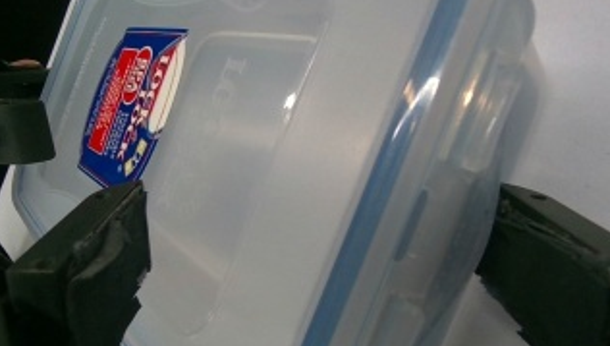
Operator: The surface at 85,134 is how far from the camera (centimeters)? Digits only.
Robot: 14.7
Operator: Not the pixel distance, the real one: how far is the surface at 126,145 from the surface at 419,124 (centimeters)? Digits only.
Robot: 9.2
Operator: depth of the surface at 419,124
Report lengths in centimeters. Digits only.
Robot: 7.0
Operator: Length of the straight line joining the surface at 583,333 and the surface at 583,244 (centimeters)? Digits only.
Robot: 1.4
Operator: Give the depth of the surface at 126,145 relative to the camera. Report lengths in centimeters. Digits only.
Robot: 12.6
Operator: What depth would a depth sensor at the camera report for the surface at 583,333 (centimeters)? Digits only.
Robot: 6.7
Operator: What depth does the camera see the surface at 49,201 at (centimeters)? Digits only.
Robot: 15.5
